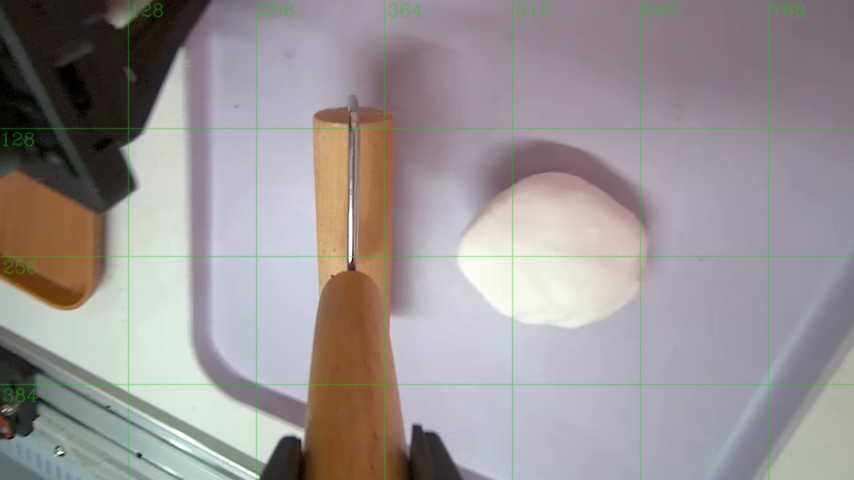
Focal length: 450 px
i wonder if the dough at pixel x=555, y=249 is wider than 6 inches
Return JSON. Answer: {"value": false}
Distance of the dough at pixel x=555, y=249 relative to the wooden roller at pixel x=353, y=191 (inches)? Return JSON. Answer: {"value_in": 3.2}
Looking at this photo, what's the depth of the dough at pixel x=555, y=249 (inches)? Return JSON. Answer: {"value_in": 6.8}
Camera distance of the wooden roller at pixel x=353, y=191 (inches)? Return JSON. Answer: {"value_in": 6.0}
